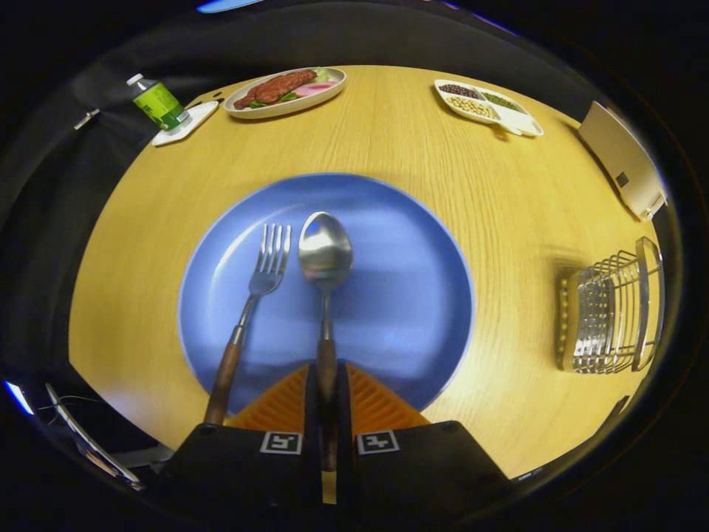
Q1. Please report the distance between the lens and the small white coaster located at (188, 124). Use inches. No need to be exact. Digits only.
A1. 12

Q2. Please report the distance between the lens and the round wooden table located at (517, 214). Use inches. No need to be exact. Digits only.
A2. 7

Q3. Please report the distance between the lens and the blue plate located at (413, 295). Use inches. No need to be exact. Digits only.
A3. 6

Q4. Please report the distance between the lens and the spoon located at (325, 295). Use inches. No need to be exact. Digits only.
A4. 6

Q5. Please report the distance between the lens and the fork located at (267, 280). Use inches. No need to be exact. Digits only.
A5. 7

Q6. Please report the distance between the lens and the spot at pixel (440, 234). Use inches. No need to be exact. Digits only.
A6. 6

